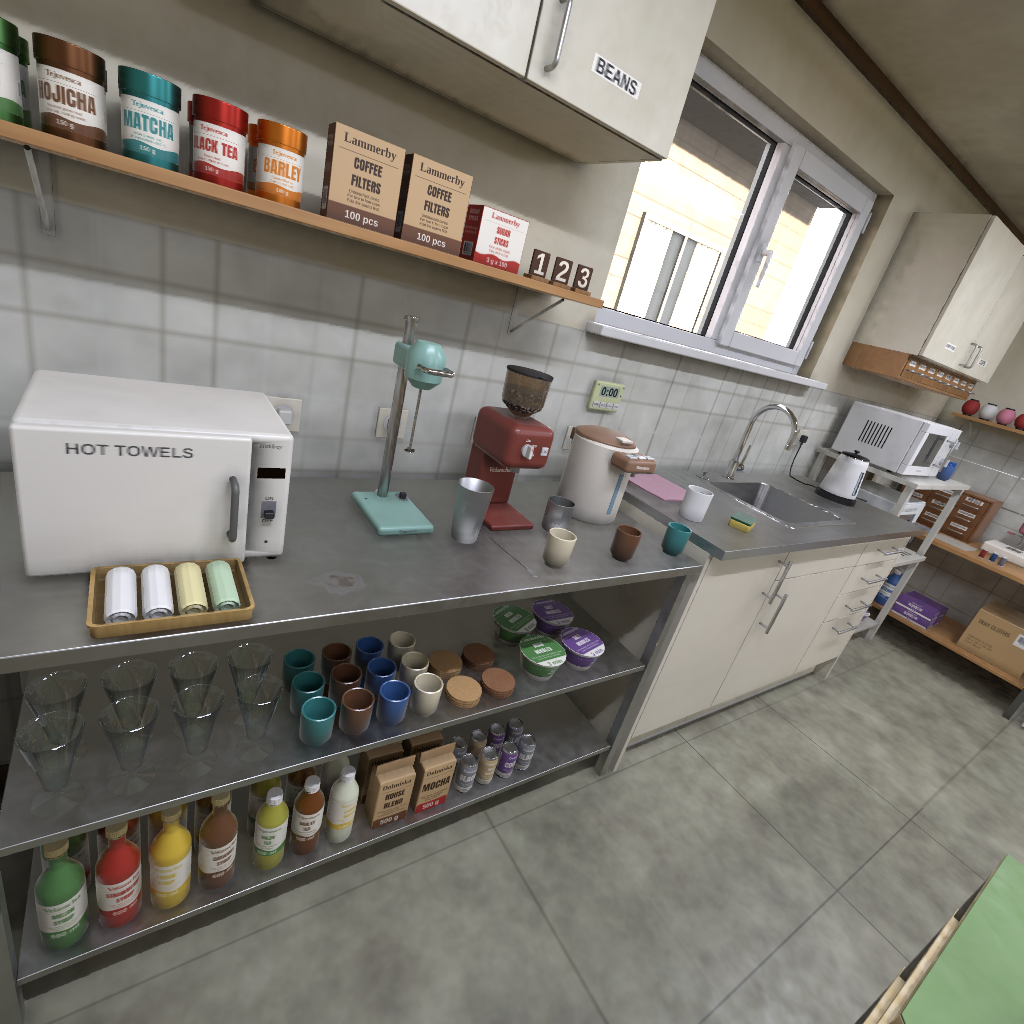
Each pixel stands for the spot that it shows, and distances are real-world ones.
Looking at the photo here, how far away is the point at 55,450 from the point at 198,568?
25.4 centimetres

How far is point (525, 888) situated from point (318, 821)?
0.604 meters

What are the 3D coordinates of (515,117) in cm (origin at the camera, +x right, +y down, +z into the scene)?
(0.8, -87.5, 117.2)

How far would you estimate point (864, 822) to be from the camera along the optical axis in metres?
1.923

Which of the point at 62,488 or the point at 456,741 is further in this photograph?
the point at 456,741

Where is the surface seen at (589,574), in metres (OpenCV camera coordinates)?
(0.186, 0.150, 1.270)

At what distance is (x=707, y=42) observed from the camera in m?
1.457

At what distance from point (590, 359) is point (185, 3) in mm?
1212

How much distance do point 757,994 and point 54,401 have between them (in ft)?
6.393

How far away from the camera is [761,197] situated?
6.252 feet

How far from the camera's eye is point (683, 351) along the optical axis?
1.821 meters

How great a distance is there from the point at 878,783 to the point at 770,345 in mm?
1855

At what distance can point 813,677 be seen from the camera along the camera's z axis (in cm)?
275.5

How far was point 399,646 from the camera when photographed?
137.1 centimetres

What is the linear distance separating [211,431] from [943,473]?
340.4 cm

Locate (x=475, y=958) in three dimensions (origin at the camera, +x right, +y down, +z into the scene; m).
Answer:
(-0.085, 1.041, 1.233)

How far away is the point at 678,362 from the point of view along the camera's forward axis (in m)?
1.949

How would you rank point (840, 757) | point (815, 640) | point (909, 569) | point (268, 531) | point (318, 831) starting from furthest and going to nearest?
point (909, 569) → point (815, 640) → point (840, 757) → point (318, 831) → point (268, 531)

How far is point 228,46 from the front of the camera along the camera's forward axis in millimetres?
949

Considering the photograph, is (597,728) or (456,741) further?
(597,728)

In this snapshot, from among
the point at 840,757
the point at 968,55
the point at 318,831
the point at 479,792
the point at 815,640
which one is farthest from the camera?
the point at 815,640

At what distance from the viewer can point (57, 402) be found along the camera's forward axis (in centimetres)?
78.3

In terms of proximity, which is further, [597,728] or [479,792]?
[597,728]
